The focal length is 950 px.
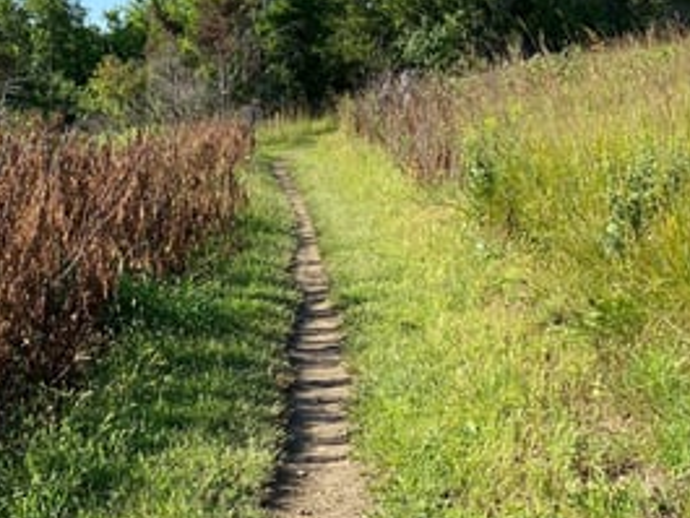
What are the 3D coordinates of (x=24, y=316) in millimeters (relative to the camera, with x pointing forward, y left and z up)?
(4864, 1658, -298)

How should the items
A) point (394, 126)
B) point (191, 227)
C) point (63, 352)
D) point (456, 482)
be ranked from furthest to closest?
point (394, 126) > point (191, 227) > point (63, 352) > point (456, 482)

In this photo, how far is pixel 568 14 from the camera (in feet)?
116

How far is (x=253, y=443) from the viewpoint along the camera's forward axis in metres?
4.62

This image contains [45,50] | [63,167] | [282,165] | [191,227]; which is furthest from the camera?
[45,50]

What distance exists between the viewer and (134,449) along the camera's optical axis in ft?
14.3

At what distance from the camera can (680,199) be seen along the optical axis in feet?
16.3

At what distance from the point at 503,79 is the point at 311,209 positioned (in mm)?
4596

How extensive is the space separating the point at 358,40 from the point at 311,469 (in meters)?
31.8

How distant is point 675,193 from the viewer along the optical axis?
5082 mm

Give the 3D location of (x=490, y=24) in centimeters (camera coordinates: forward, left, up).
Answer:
(3088, -453, 727)

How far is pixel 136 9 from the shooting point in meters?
44.9

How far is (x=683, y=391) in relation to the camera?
404 cm

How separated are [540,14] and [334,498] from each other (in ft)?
106

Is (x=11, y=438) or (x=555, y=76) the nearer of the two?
(x=11, y=438)

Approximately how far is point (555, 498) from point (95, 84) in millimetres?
29028

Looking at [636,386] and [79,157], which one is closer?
[636,386]

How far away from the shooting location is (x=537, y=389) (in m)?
4.72

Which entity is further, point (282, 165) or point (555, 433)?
point (282, 165)

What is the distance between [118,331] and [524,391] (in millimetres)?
2753

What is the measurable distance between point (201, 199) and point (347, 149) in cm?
1096

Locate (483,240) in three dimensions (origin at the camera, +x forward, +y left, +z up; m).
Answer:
(7.99, -1.13, 0.14)

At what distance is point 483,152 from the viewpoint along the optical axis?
8743 millimetres
